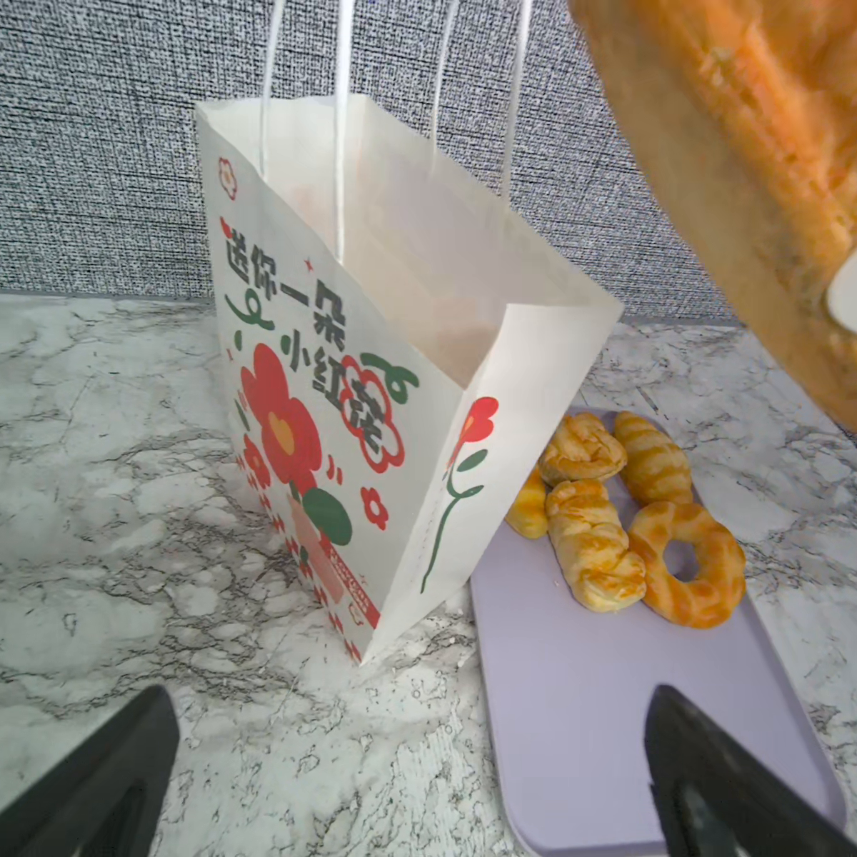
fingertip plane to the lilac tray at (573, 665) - 203 mm
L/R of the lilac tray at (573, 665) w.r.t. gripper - Right
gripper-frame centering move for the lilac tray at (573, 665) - Right by 136 mm, down by 234 mm
